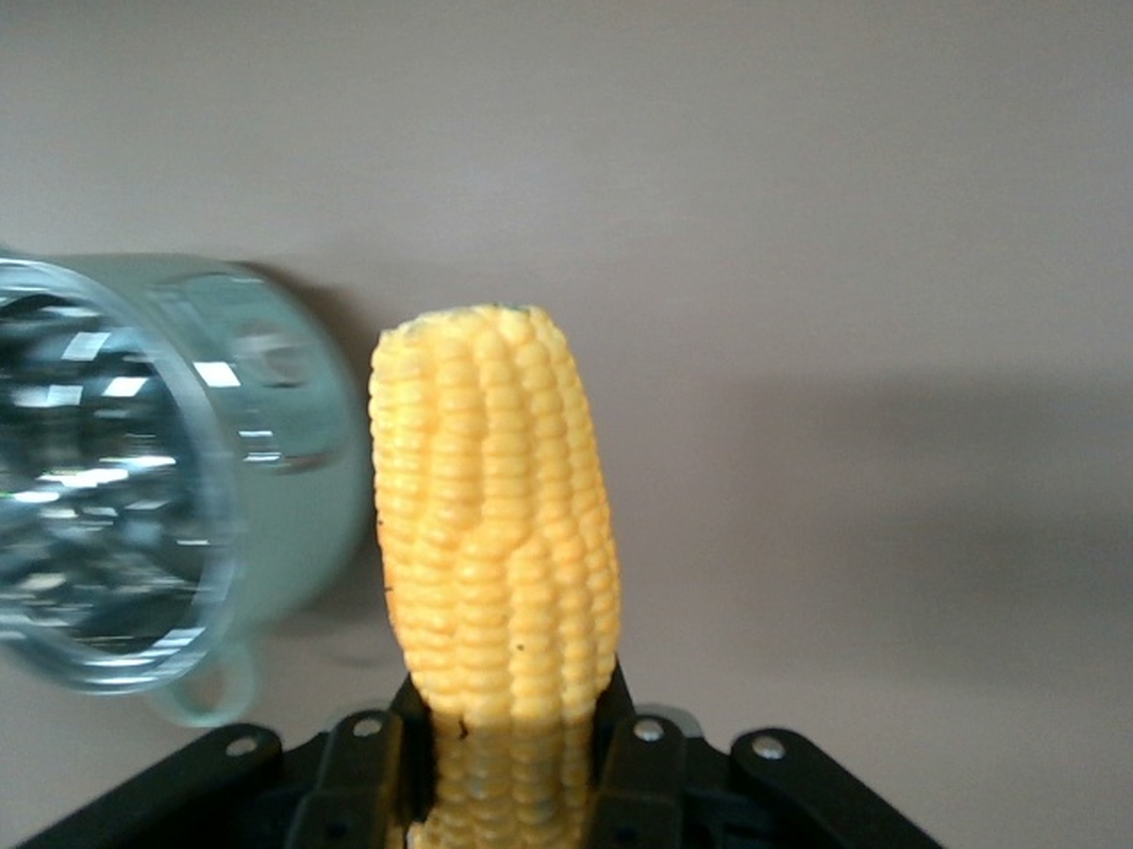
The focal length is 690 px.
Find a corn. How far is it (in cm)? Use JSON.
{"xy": [493, 512], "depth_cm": 12.0}
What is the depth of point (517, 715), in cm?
12.1
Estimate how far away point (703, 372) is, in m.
0.387
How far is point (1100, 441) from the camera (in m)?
0.339
